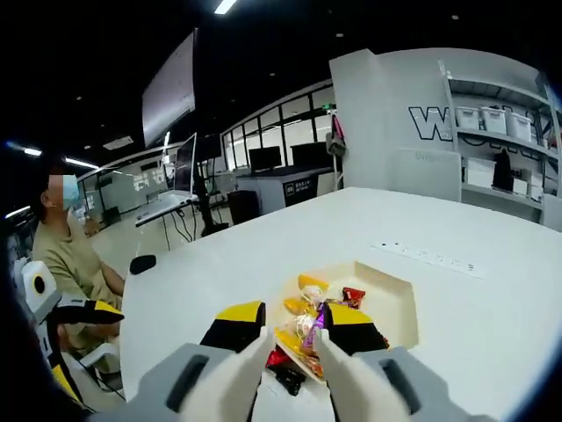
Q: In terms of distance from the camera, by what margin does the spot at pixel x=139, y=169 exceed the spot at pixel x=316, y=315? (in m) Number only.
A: 3.82
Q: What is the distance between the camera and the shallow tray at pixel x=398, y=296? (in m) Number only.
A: 0.24
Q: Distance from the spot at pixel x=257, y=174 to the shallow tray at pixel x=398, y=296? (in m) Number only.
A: 2.72
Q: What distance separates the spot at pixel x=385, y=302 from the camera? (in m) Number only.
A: 0.24
